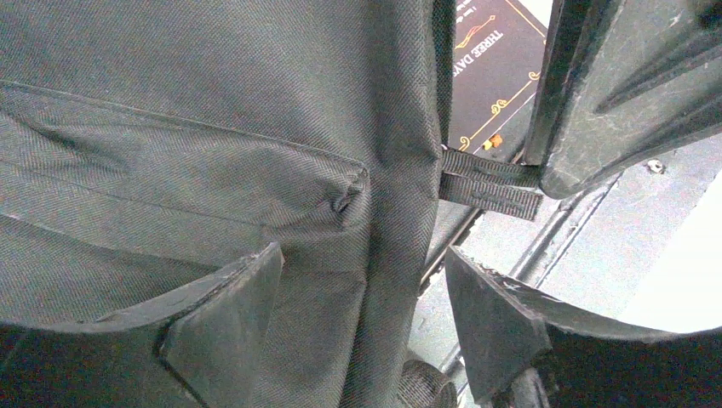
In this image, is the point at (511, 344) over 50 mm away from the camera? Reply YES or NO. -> YES
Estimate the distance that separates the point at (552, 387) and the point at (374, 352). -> 91 mm
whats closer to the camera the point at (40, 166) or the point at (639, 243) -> the point at (40, 166)
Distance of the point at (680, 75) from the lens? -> 102 mm
